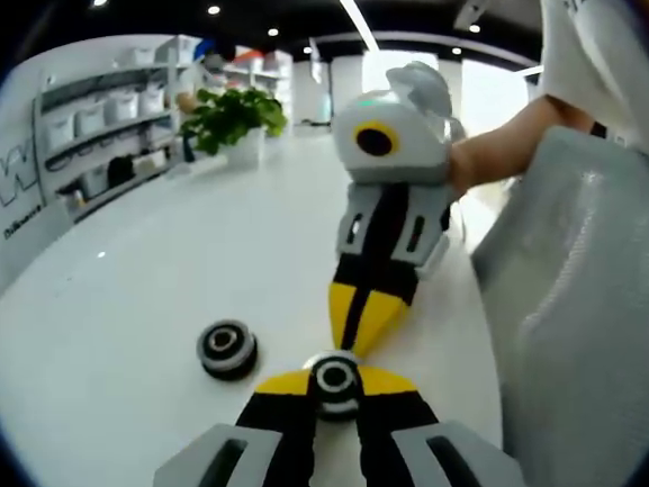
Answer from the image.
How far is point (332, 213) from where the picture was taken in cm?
35.7 centimeters
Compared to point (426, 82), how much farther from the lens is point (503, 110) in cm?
320.0 centimeters
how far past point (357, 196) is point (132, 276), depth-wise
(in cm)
6.0 centimeters
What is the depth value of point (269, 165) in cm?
73.1 centimeters
